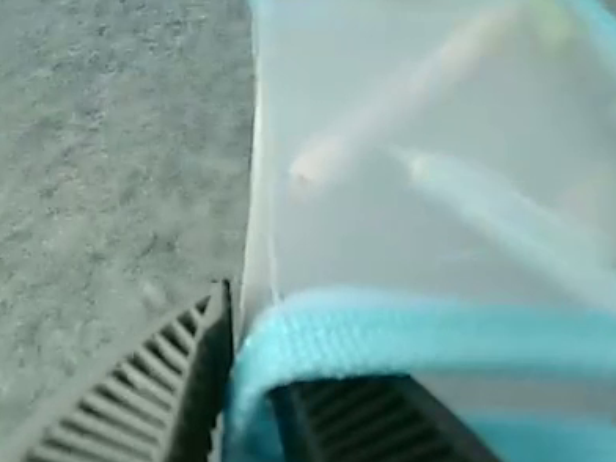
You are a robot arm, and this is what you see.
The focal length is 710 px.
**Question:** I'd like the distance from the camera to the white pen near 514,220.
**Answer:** 8.0 inches

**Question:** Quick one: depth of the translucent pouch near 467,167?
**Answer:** 8.3 inches

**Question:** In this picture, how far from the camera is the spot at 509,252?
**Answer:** 7.8 inches

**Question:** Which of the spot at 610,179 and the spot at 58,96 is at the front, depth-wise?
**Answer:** the spot at 610,179

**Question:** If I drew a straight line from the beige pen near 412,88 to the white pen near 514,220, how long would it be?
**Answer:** 2.2 inches

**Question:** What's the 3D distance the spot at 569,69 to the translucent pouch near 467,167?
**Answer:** 2.2 inches

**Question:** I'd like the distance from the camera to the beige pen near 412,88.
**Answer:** 9.0 inches

